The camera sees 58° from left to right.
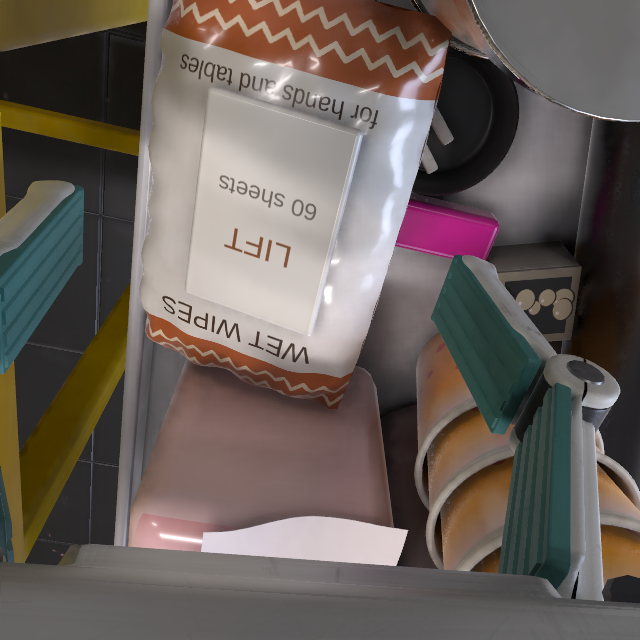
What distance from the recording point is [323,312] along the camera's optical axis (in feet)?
0.714

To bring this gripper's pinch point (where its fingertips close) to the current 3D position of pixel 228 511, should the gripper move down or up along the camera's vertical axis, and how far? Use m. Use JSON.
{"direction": "down", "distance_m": 0.079}

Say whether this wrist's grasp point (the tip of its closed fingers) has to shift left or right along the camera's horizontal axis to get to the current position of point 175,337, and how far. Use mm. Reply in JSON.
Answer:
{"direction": "left", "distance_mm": 48}

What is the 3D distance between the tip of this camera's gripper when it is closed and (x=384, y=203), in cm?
5.3

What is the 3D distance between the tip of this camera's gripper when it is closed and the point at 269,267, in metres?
0.039

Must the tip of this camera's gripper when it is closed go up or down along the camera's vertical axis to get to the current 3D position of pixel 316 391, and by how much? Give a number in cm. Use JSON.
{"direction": "down", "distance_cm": 4.4}

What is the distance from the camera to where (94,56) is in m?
0.860

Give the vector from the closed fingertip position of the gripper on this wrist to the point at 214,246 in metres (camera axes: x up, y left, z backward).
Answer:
(0.013, 0.025, -0.042)

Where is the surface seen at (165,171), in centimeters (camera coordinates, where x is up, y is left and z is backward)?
(5.5, 5.7, -21.4)

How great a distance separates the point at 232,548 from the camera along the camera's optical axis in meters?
0.184

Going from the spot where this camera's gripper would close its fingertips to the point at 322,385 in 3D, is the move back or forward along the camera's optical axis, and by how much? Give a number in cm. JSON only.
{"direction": "forward", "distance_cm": 6.8}

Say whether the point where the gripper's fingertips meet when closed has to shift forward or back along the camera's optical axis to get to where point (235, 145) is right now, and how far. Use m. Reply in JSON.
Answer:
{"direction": "forward", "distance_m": 0.022}

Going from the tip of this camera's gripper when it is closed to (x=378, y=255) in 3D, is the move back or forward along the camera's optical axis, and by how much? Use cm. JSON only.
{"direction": "forward", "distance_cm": 3.9}

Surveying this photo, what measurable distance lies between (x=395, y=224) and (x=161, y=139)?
91mm

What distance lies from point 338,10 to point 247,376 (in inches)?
5.63

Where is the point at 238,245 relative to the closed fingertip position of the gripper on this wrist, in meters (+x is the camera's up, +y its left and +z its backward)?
(0.013, 0.016, -0.038)

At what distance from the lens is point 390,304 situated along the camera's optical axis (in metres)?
0.281

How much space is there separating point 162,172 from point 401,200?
89 millimetres

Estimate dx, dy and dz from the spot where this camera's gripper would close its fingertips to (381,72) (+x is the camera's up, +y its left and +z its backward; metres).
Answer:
(0.062, -0.033, -0.006)

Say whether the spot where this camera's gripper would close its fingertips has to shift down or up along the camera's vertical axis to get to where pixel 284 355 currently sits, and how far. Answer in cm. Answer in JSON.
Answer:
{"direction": "down", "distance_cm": 2.8}
